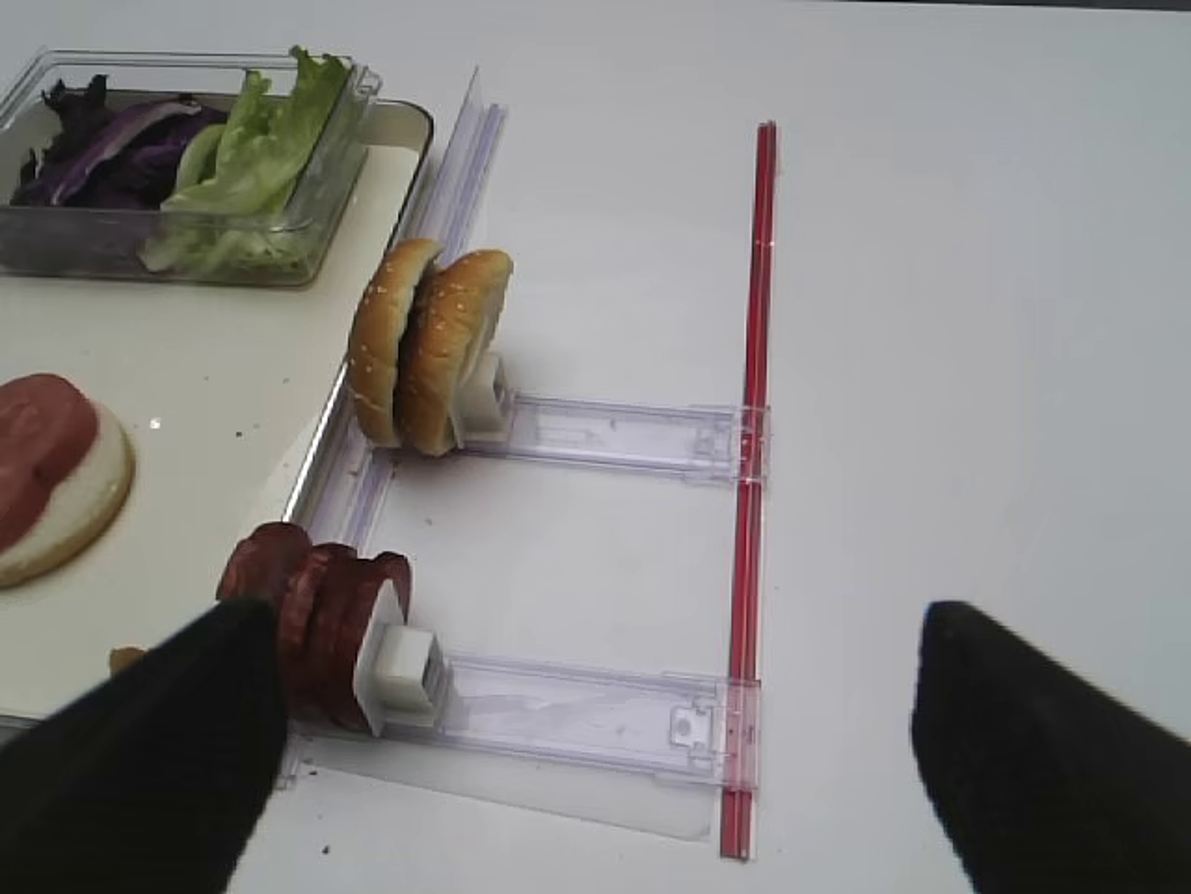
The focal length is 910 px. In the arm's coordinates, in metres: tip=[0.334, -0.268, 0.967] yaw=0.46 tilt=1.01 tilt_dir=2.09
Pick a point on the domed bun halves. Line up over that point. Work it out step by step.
Domed bun halves: at (428, 347)
Where the gripper would land: below the picture
Error right in the picture: about -0.078 m
Error up in the picture: about 0.184 m
Picture right, in the arm's axes = (cos(yaw), sin(yaw)) = (cos(0.46), sin(0.46)) = (0.896, 0.444)
Picture up, in the arm's axes = (-sin(yaw), cos(yaw)) = (-0.444, 0.896)
Move = error right * picture right + error up * picture up = -0.078 * (0.896, 0.444) + 0.184 * (-0.444, 0.896) = (-0.152, 0.130) m
Goal = tip + move = (0.334, -0.268) + (-0.152, 0.130) = (0.182, -0.138) m
Length of the move = sqrt((-0.152)^2 + 0.130^2) = 0.200 m
Lined up before moving (within 0.02 m)? 0.200 >= 0.02, so no
